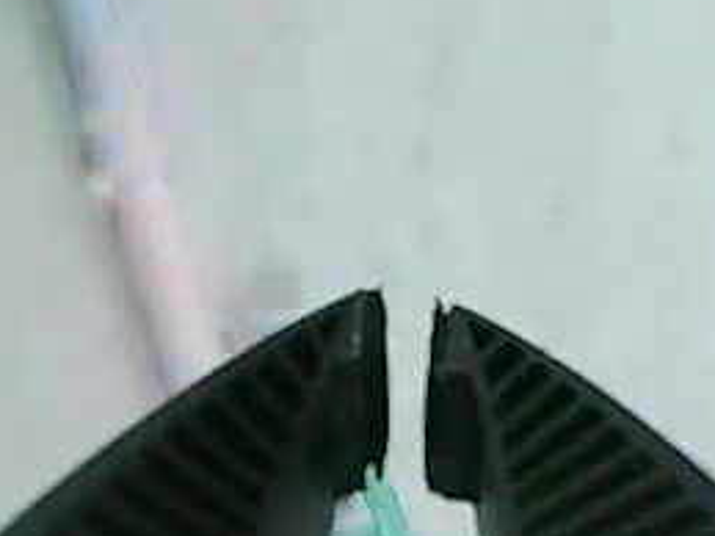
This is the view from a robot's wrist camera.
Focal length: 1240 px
Q1. Please report the distance between the lens and the pen at x=103, y=89. (Unit: inches) Just the number.
A1. 10.7

Q2. i need the depth for the spot at x=553, y=393
(Unit: inches) Just the number.
A2. 4.5

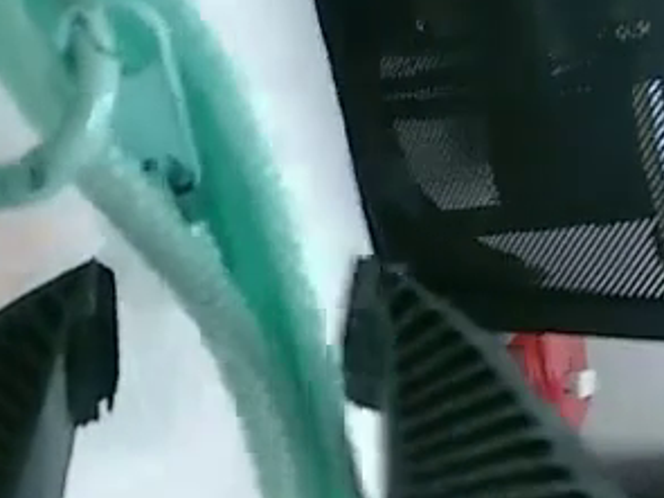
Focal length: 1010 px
Q3. Please report the distance between the lens and the spot at x=631, y=255. (Unit: inches) Just the number.
A3. 24.8

Q4. i need the depth for the spot at x=577, y=176
(Unit: inches) Just the number.
A4. 25.4

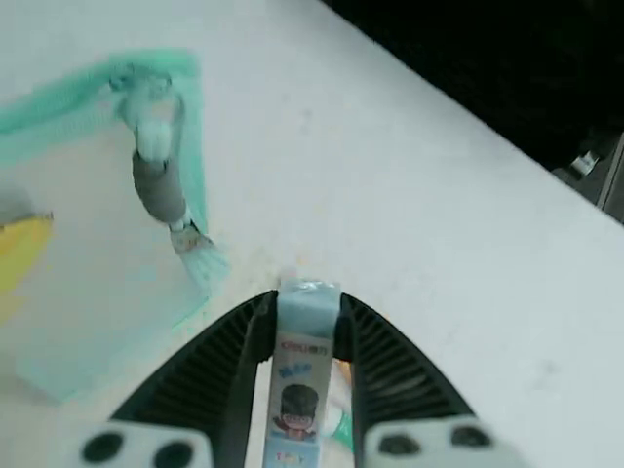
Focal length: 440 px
Q5. Please report the distance between the lens and the glue stick at x=295, y=389. (Unit: inches) Just the number.
A5. 5.3

Q6. i need the depth for the spot at x=37, y=225
(Unit: inches) Just the number.
A6. 13.2

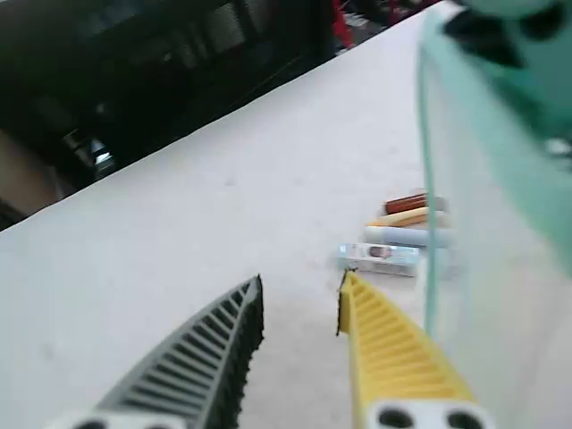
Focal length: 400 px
Q7. Please report the distance between the lens and the spot at x=332, y=107. (Unit: inches) Just the number.
A7. 19.0

Q8. i need the depth for the spot at x=223, y=55
(Unit: inches) Just the number.
A8. 25.7

